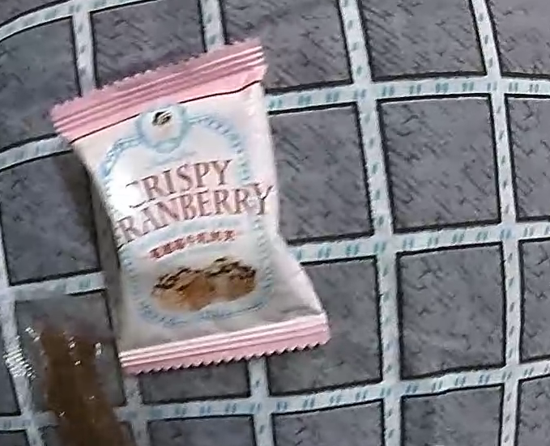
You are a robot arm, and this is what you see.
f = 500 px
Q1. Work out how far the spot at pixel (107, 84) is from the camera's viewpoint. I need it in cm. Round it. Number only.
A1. 16

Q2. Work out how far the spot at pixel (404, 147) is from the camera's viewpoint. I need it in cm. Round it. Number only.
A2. 16

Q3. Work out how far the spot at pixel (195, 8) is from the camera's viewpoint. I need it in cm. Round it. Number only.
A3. 16

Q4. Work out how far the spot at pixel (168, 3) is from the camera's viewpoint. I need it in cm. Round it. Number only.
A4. 16

